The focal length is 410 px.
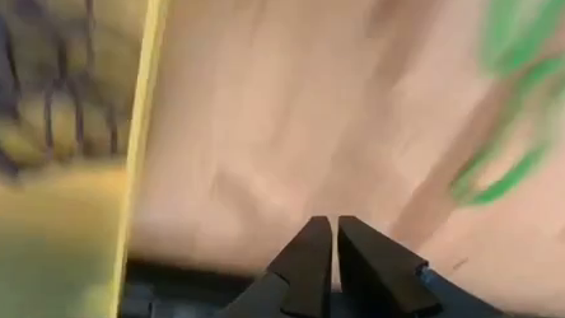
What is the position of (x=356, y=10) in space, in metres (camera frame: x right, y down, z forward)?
(0.026, -0.051, 0.142)

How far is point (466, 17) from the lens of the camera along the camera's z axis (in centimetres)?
14.5

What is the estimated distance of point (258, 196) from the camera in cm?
19.3

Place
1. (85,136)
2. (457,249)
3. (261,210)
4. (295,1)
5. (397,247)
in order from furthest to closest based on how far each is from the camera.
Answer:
(457,249) → (261,210) → (85,136) → (295,1) → (397,247)

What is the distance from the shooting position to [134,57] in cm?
14.7

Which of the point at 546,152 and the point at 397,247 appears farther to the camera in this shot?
the point at 546,152

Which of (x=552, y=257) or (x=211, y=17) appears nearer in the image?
(x=211, y=17)

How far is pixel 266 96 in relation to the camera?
0.527 feet

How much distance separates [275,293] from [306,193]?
129mm

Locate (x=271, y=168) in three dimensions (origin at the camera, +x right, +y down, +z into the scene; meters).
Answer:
(-0.005, 0.004, 0.183)

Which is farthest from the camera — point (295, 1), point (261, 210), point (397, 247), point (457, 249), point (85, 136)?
point (457, 249)

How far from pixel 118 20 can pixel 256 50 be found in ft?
0.15

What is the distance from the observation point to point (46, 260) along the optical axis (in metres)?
0.19

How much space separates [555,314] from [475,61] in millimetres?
219

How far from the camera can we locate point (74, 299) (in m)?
0.20

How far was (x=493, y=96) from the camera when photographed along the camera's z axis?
6.51 inches

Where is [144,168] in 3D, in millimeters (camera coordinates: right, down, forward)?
(-59, 4, 179)

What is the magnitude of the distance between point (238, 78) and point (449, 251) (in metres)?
0.15

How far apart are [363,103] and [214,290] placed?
12.3 cm

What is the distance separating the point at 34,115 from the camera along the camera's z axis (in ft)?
0.52

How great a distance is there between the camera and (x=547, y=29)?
14.9cm

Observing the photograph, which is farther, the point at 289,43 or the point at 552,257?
the point at 552,257

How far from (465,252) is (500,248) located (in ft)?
0.07
